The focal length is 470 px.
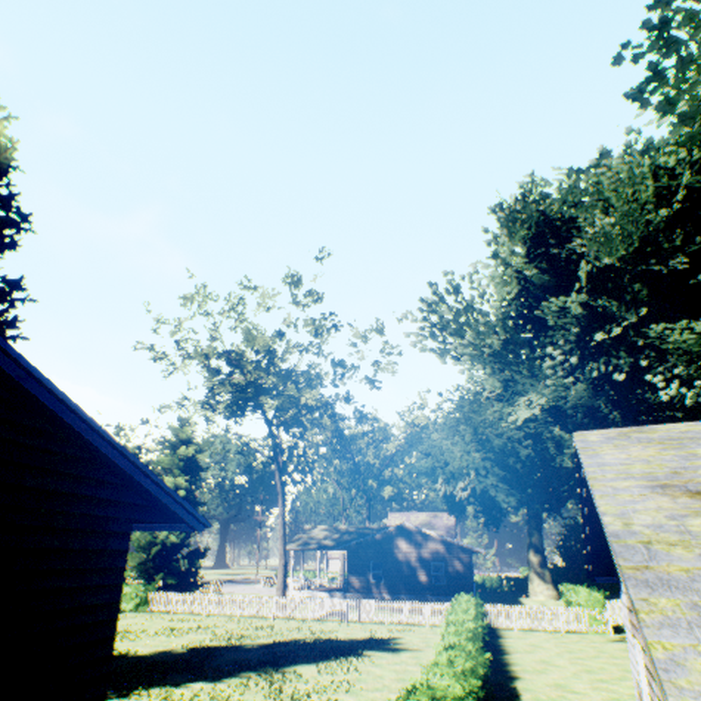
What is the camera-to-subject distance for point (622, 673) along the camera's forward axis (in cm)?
1638

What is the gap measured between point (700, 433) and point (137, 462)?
729 cm

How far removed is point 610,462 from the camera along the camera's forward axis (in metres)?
4.61

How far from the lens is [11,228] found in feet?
61.4

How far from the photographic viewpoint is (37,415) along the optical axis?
565 cm

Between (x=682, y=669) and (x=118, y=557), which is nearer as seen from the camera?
(x=682, y=669)

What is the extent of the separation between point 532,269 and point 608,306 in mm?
4774

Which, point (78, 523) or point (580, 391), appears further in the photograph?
point (580, 391)

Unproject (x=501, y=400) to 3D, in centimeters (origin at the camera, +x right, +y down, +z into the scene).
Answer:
(1464, 515, 4585)

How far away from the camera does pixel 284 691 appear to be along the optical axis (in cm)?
1358

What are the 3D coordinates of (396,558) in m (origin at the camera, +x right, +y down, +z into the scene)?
(3.78, 17.34, 37.43)

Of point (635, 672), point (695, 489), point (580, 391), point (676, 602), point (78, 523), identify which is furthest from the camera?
point (580, 391)

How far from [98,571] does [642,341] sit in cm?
1500

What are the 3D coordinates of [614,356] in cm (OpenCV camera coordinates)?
(816, 28, 1475)

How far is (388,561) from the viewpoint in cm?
3746

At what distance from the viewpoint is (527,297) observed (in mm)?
18082

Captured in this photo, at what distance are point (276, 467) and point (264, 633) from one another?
476 inches

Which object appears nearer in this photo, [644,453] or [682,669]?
[682,669]

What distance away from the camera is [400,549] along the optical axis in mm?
37636

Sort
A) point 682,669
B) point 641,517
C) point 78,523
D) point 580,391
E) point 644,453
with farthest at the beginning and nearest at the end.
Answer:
1. point 580,391
2. point 78,523
3. point 644,453
4. point 641,517
5. point 682,669

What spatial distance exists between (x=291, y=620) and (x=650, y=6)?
106 ft

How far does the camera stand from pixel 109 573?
6383mm

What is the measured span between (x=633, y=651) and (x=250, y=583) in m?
65.2
